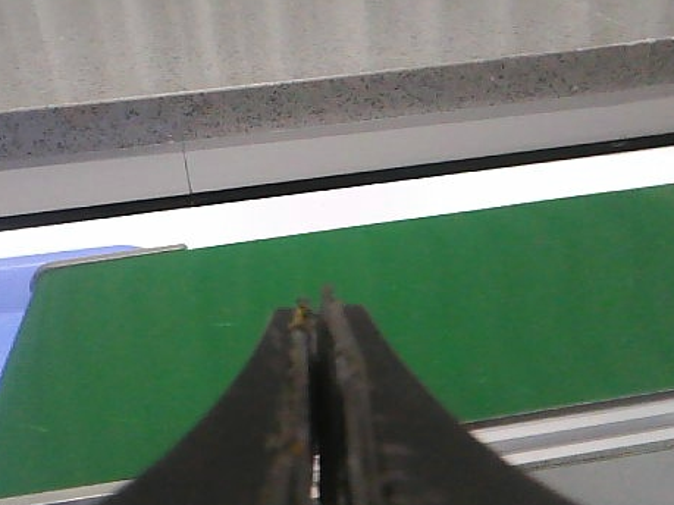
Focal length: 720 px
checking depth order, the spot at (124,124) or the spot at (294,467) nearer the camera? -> The spot at (294,467).
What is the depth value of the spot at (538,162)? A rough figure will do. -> About 60 centimetres from the camera.
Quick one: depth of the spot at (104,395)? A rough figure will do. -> That's 28 centimetres.
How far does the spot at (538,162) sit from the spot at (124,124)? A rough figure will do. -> I'd say 33 centimetres.
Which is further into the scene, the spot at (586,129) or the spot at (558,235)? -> I'd go with the spot at (586,129).
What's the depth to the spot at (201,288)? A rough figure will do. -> Its depth is about 34 centimetres.
